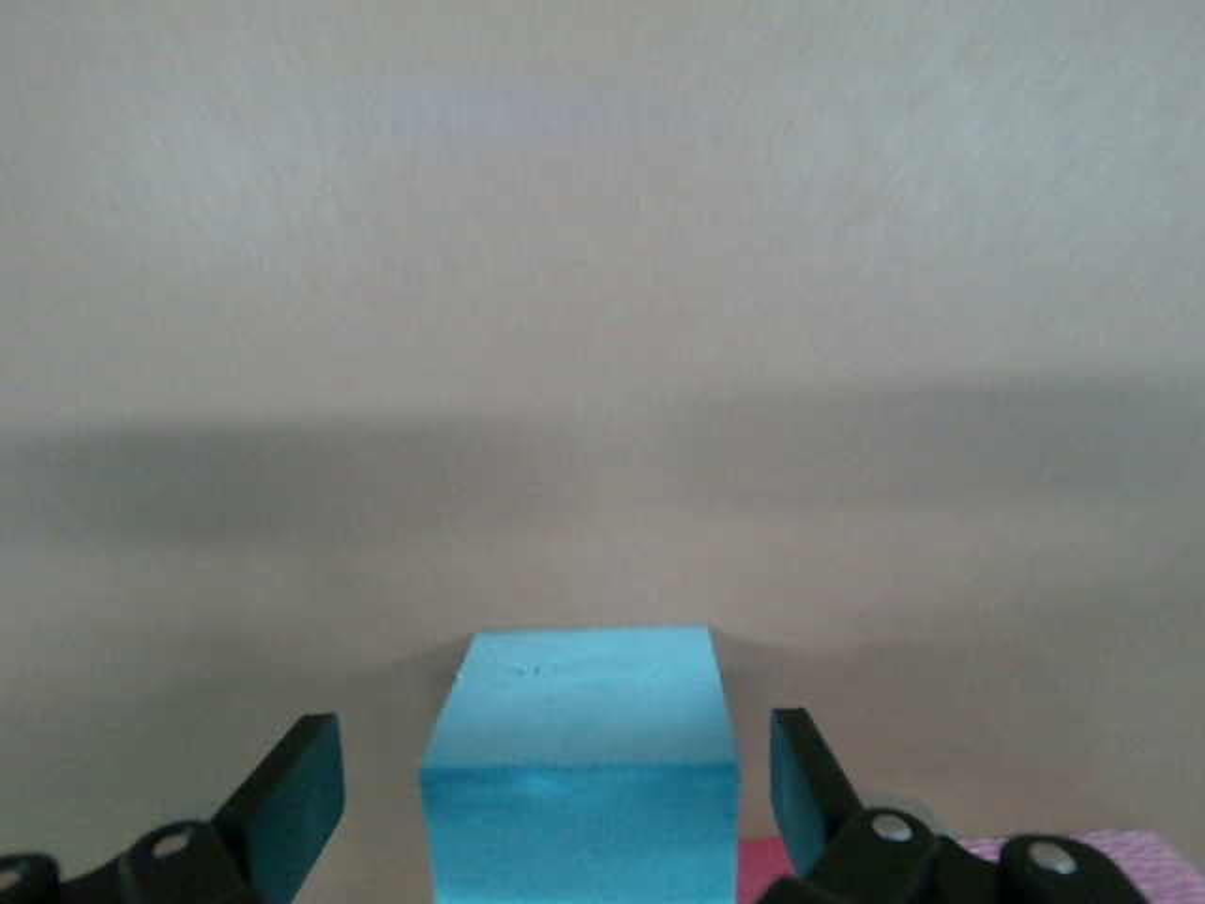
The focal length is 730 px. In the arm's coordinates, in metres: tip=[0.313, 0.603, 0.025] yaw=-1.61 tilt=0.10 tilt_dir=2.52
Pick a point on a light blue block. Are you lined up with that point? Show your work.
Light blue block: at (577, 752)
Spot straight below the gripper: (558, 720)
Gap right in the image: about 0.007 m
Gap up in the image: about 0.010 m (measured in the arm's xy plane; from this camera angle, the point appears below the landing spot)
Image right, in the arm's axes = (cos(yaw), sin(yaw)) = (cos(-1.61), sin(-1.61)) = (-0.039, -0.999)
Image up, in the arm's axes = (-sin(yaw), cos(yaw)) = (0.999, -0.039)
Move = gap right * image right + gap up * image up = 0.007 * (-0.039, -0.999) + 0.010 * (0.999, -0.039) = (0.010, -0.007) m
New position = tip + move = (0.313, 0.603) + (0.010, -0.007) = (0.323, 0.596) m
Length of the move = sqrt(0.010^2 + (-0.007)^2) = 0.012 m
Lined up (within 0.02 m)? 0.012 < 0.02, so yes
